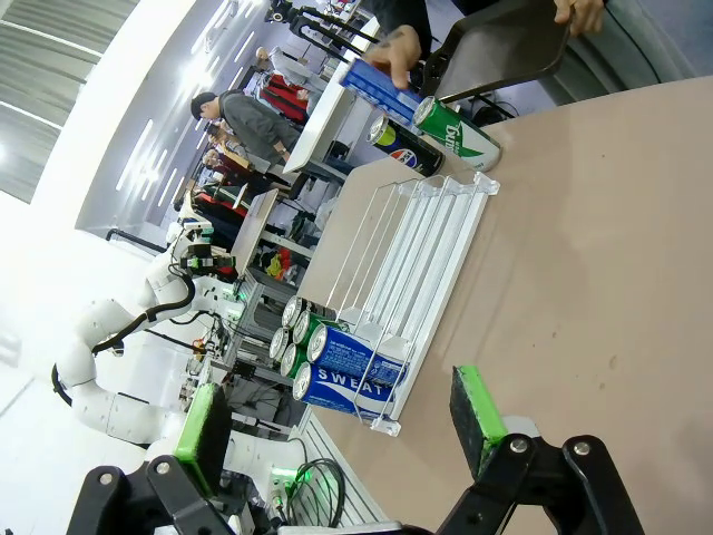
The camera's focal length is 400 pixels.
What's the camera depth reading for the surface at <115, 176> (centimetres)? Answer: 371.1 cm
What depth does the camera see the surface at <656, 221> at (centimetres)? Answer: 30.2 cm
Between the surface at <114, 378> and the surface at <184, 123>, which is further from where the shot was taken? Answer: the surface at <184, 123>
Which one is deeper in the image, the surface at <402, 263> or the surface at <656, 281>? Answer: the surface at <402, 263>
How much distance separates the camera from the surface at <647, 362> (centimetres)? Answer: 26.9 cm
The surface at <402, 263> from the surface at <656, 221>, distance (centimetres)? Answer: 43.4 cm
